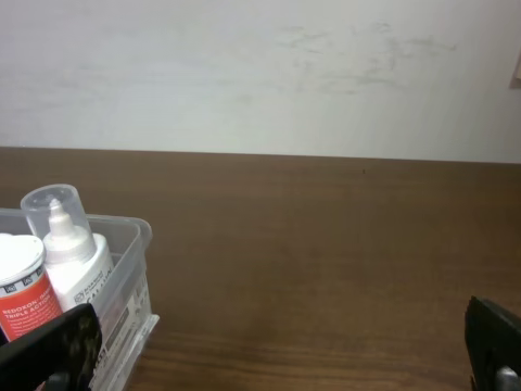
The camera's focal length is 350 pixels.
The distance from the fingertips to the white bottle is 6.7 in.
